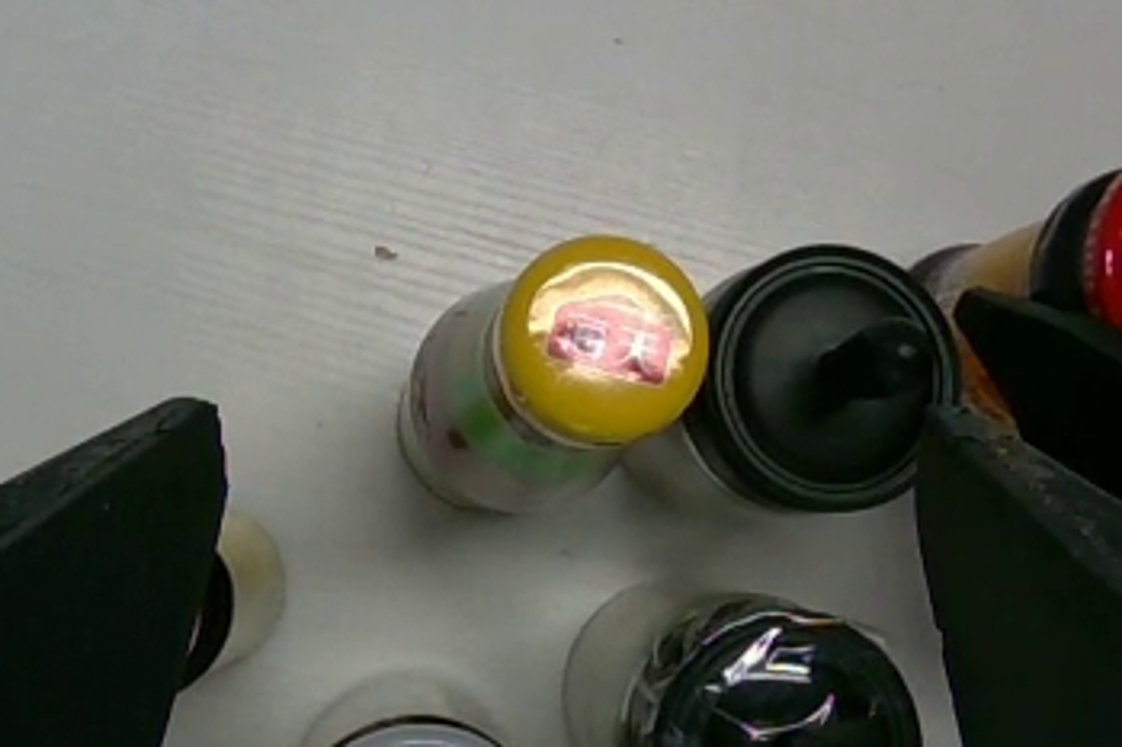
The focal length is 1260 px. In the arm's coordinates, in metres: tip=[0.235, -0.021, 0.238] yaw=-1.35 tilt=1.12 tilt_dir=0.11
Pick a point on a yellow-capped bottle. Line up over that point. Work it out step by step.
Yellow-capped bottle: pixel (572, 360)
Going straight down, the gripper lands at: (419, 518)
Gap right in the image ≈ 0.009 m
Gap up in the image ≈ 0.015 m
Image right, in the arm's axes = (cos(yaw), sin(yaw)) = (cos(-1.35), sin(-1.35)) = (0.219, -0.976)
Image up, in the arm's axes = (-sin(yaw), cos(yaw)) = (0.976, 0.219)
Move = gap right × image right + gap up × image up = 0.009 × (0.219, -0.976) + 0.015 × (0.976, 0.219) = (0.017, -0.005) m
Target = tip + move = (0.235, -0.021) + (0.017, -0.005) = (0.252, -0.026) m
Distance to move = √(0.017² + (-0.005)²) = 0.018 m
Lined up already (within 0.02 m)? 0.018 < 0.02, so yes
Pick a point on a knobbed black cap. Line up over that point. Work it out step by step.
Knobbed black cap: pixel (835, 351)
Going straight down, the gripper lands at: (419, 518)
Gap right in the image ≈ 0.079 m
Gap up in the image ≈ 0.032 m
Image right, in the arm's axes = (cos(yaw), sin(yaw)) = (cos(-1.35), sin(-1.35)) = (0.219, -0.976)
Image up, in the arm's axes = (-sin(yaw), cos(yaw)) = (0.976, 0.219)
Move = gap right × image right + gap up × image up = 0.079 × (0.219, -0.976) + 0.032 × (0.976, 0.219) = (0.049, -0.070) m
Target = tip + move = (0.235, -0.021) + (0.049, -0.070) = (0.284, -0.091) m
Distance to move = √(0.049² + (-0.070)²) = 0.085 m
Lined up already (within 0.02 m)? 0.085 ≥ 0.02, so no
